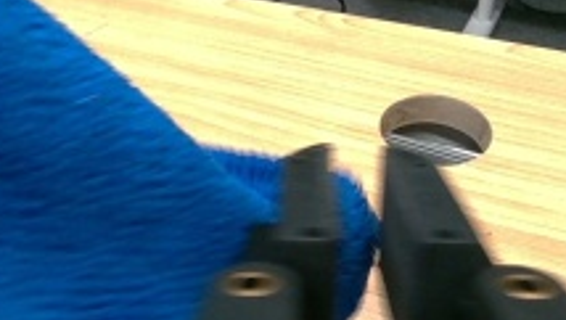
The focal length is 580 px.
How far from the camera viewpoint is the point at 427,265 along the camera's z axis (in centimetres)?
7.6

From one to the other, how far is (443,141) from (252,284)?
199 mm

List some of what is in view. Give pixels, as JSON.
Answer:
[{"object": "cloth", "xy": [14, 189]}]

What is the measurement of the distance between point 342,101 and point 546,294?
0.710 ft

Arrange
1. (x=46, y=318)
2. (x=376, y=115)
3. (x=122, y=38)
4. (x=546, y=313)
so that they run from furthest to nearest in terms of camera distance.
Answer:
1. (x=122, y=38)
2. (x=376, y=115)
3. (x=46, y=318)
4. (x=546, y=313)

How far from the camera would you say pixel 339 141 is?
0.843 ft

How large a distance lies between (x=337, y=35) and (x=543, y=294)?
0.27 m

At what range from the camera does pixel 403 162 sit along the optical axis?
101mm

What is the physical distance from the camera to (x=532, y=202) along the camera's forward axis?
0.22m

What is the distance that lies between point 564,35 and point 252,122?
57.32 inches

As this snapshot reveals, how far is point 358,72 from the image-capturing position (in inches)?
11.62

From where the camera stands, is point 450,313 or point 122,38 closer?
point 450,313

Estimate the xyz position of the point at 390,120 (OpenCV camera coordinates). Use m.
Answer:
(0.050, -0.018, 0.266)

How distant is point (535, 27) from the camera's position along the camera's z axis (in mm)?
1513

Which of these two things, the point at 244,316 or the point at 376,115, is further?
the point at 376,115

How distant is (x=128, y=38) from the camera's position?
0.33 metres

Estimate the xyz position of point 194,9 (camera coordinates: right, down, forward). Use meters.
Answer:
(-0.053, -0.091, 0.355)

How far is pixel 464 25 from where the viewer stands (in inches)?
60.63
